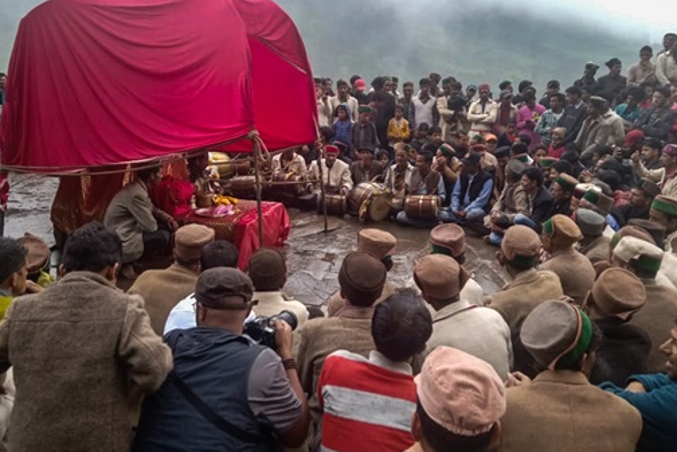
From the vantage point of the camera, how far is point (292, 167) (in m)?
9.47

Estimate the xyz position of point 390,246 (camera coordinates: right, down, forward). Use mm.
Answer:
(373, 150, 3980)

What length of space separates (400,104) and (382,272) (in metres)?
9.74

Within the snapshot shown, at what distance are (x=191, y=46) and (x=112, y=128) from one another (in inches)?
47.3

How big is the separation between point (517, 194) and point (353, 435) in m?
5.83

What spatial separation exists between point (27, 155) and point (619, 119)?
27.6 ft

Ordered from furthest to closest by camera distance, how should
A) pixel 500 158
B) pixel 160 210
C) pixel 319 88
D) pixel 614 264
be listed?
pixel 319 88, pixel 500 158, pixel 160 210, pixel 614 264

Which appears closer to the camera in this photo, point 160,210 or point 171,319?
point 171,319

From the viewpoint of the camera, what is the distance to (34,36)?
18.8 feet

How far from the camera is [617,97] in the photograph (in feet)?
36.1

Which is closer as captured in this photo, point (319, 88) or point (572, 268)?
point (572, 268)

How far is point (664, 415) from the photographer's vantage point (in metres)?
2.04

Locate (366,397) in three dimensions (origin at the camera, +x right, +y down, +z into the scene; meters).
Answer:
(0.10, 0.64, 2.05)

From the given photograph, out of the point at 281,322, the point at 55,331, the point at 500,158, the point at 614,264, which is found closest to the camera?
the point at 55,331

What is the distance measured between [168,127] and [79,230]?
3426 millimetres

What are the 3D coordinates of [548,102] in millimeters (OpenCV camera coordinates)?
(4214, -2467, 11052)

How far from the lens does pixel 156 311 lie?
131 inches

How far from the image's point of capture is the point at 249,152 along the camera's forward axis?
9.07m

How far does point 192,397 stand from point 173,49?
473 centimetres

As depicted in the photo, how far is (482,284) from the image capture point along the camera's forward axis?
626cm

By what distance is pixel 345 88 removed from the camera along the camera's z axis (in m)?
11.8

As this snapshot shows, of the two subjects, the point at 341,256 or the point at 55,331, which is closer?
the point at 55,331

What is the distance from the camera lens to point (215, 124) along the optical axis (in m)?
5.58
